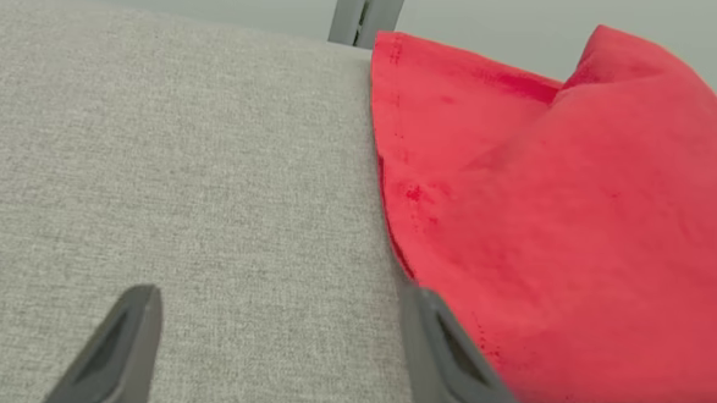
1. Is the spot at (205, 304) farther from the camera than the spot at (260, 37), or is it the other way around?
spot at (260, 37)
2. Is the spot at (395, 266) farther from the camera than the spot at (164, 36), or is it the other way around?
spot at (164, 36)
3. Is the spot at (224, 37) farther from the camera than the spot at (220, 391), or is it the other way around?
spot at (224, 37)
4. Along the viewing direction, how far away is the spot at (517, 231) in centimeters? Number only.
23.3
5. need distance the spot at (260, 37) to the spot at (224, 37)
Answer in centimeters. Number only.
2.7
